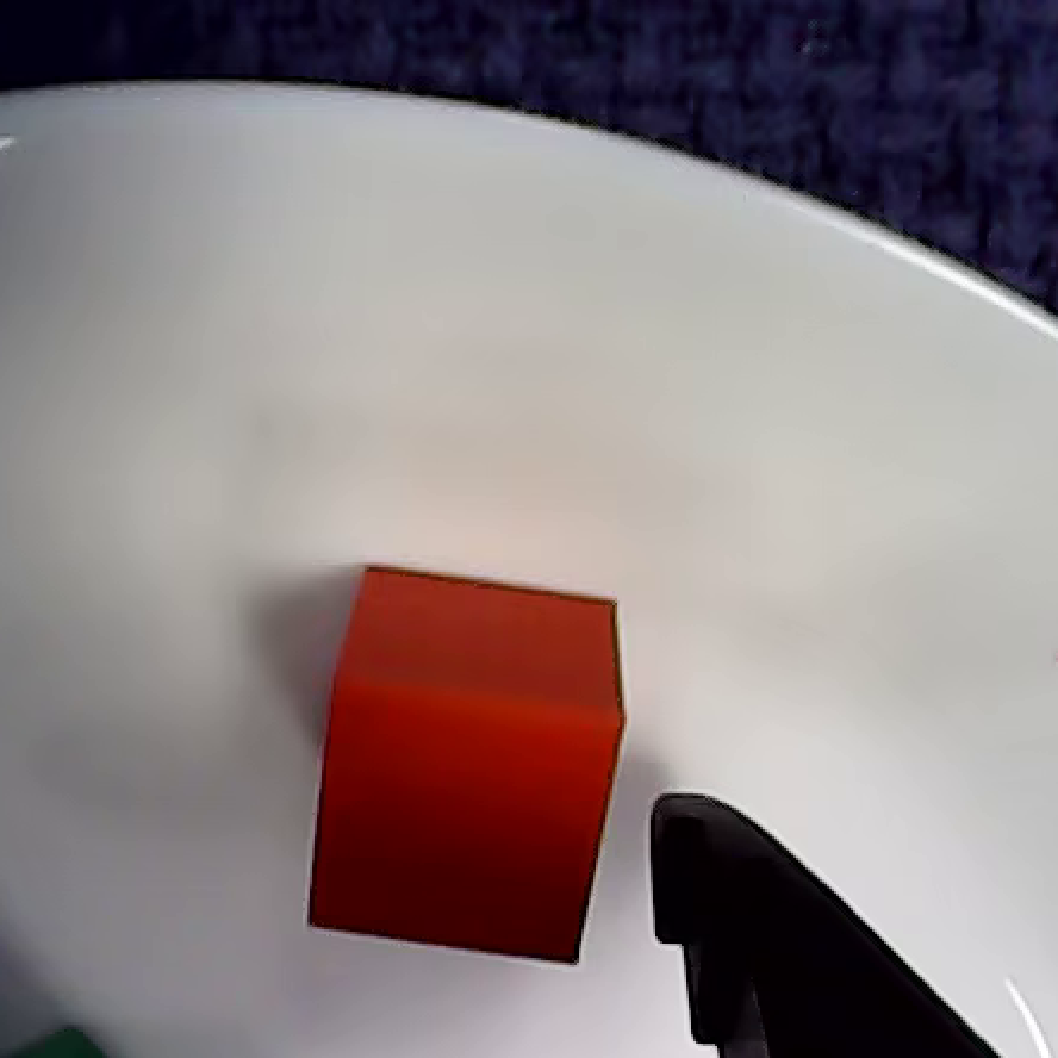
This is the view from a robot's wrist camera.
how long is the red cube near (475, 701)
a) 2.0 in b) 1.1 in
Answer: b
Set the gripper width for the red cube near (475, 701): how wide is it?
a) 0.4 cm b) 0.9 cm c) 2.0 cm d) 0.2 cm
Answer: c
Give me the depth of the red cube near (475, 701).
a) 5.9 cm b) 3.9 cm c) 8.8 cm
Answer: c
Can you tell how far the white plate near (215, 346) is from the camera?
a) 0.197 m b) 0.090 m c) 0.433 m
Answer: b
